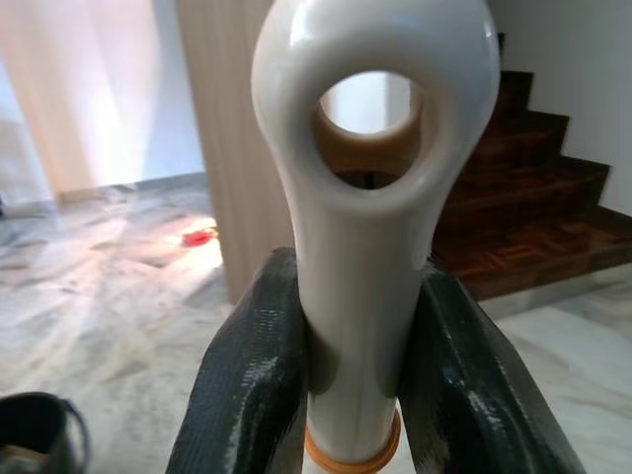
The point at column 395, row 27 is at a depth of 5.5 cm.
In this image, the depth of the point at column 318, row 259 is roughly 6.0 cm.
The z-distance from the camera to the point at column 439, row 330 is 6.7 cm.
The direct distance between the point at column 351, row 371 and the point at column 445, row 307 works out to 2.0 cm.
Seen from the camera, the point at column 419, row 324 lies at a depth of 7.3 cm.
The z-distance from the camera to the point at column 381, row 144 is 6.5 cm.
